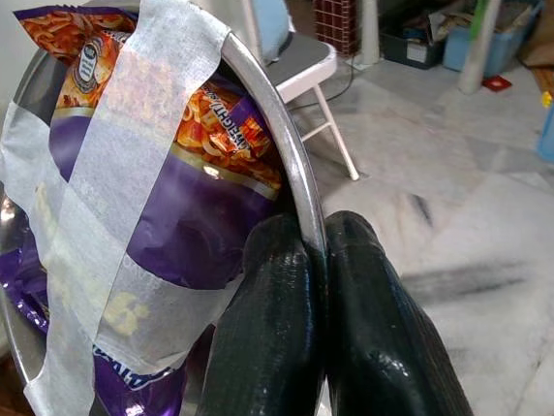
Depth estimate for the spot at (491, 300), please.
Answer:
82.3 cm
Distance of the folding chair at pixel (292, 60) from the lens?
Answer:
81.3 cm
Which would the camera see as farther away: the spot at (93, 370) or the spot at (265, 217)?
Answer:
the spot at (93, 370)
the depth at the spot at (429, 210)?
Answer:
97.7 cm
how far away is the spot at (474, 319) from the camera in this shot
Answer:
80.5 cm
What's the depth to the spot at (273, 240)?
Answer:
8.4 cm
